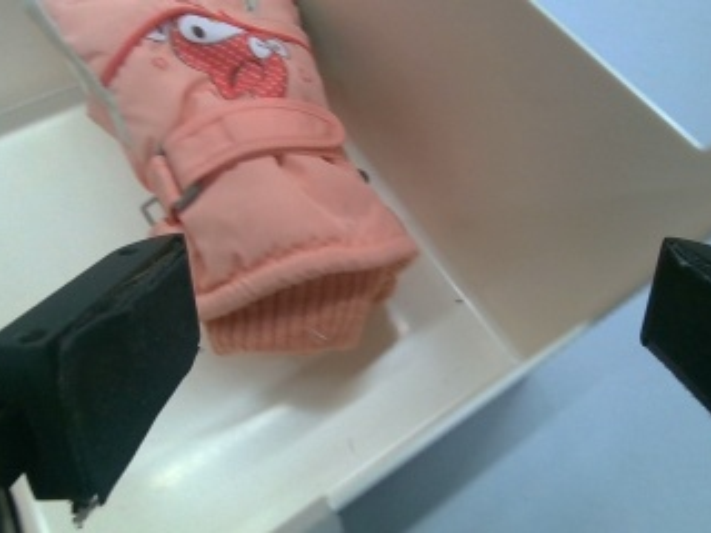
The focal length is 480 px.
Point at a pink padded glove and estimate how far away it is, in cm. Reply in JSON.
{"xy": [196, 72], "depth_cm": 17.3}
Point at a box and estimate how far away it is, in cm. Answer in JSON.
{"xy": [541, 176], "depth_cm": 17.6}
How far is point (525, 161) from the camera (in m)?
0.178
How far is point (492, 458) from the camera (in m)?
0.206
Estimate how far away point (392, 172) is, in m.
0.250
